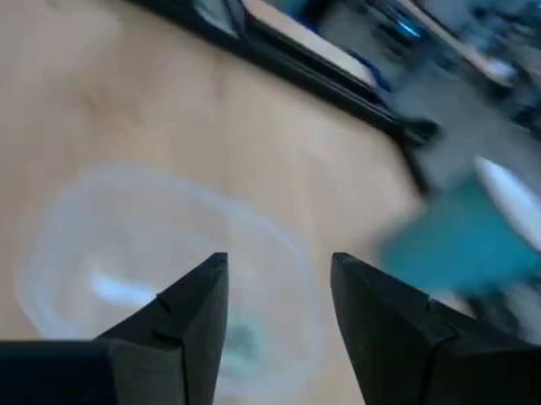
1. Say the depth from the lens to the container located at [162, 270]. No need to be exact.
About 215 mm
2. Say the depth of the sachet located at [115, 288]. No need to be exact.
About 192 mm
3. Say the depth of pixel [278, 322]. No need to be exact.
About 249 mm
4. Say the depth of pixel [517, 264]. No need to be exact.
About 298 mm
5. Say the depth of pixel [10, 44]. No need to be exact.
About 233 mm
